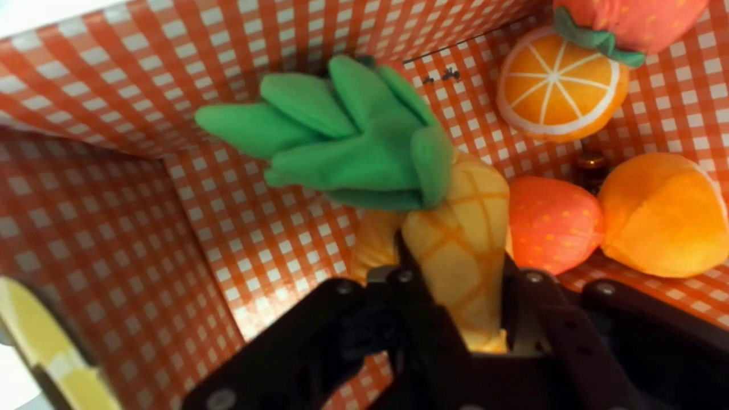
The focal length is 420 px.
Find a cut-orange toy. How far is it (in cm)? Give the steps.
Position in the image: (555, 85)
Endpoints: (504, 61), (610, 119)
Size in pixels = √((610 − 504)² + (119 − 61)²) = 121 px
True size ≈ 5.5 cm
Depth = focal length × true size / size in pixels = 420 × 5.5 / 121 = 19.1 cm
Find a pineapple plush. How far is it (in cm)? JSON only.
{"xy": [470, 236], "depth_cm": 13.5}
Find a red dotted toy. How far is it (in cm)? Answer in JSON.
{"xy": [555, 224], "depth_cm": 18.7}
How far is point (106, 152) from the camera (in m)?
0.164
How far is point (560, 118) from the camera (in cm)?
18.9
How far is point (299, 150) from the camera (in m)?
0.136
